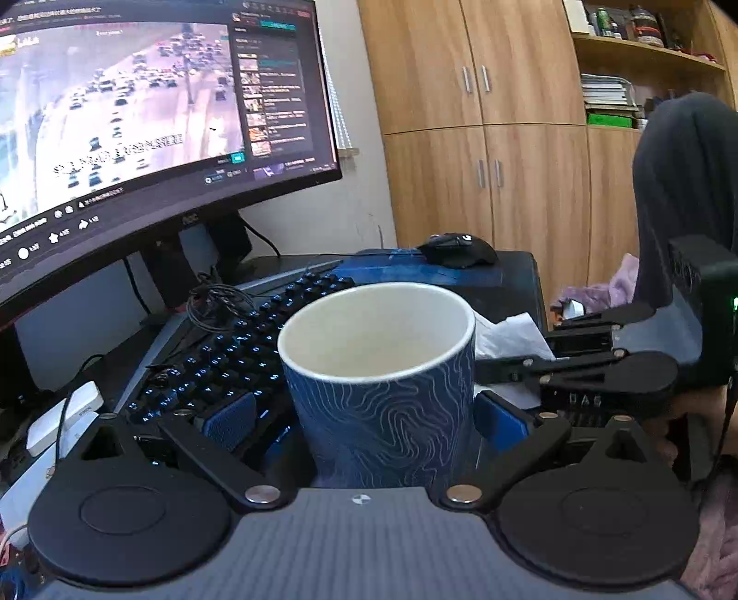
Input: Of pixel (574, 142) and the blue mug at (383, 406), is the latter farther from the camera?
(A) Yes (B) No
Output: (B)
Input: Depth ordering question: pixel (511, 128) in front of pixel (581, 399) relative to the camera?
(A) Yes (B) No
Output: (B)
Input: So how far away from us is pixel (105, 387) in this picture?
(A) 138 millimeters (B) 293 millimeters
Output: (B)
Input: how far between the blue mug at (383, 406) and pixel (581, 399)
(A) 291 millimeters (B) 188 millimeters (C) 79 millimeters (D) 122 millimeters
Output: (D)
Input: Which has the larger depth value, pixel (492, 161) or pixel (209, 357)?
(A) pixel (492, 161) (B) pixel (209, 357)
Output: (A)
